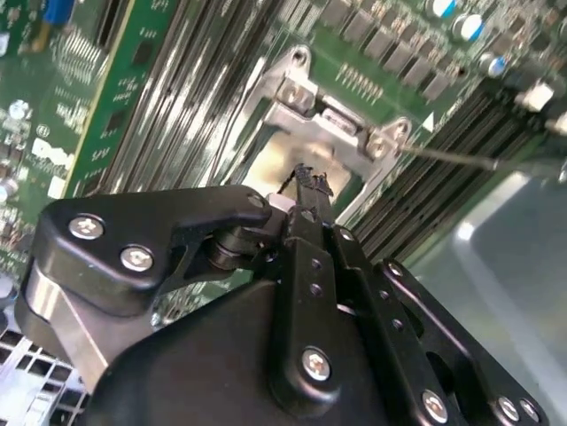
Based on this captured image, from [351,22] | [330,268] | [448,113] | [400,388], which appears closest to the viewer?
[400,388]

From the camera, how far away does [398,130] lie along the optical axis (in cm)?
16.0

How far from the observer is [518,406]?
0.268 ft

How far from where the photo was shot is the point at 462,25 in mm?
130

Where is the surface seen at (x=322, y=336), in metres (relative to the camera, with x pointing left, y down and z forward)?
(-0.008, 0.025, 0.069)

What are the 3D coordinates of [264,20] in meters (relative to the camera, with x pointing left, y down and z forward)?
(0.007, -0.073, 0.135)

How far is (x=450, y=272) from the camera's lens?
0.598 feet

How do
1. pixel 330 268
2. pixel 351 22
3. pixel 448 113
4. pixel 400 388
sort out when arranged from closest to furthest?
pixel 400 388 < pixel 330 268 < pixel 351 22 < pixel 448 113

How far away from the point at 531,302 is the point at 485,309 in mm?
19

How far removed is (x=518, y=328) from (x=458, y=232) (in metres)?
0.060

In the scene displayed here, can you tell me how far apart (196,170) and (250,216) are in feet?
0.241

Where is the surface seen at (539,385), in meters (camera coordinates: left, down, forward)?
(-0.093, 0.063, 0.125)

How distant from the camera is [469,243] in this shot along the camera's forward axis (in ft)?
0.597

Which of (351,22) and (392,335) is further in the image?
(351,22)

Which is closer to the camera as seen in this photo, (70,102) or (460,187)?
(70,102)

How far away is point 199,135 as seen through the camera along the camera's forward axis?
0.159 metres

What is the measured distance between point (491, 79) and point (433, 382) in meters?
0.131

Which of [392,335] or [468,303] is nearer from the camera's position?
[392,335]

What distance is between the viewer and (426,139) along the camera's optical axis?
0.535 feet

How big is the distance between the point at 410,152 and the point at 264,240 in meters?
0.093

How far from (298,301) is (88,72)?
0.440 ft

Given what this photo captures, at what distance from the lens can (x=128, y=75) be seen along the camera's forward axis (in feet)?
0.415

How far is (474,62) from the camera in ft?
0.475
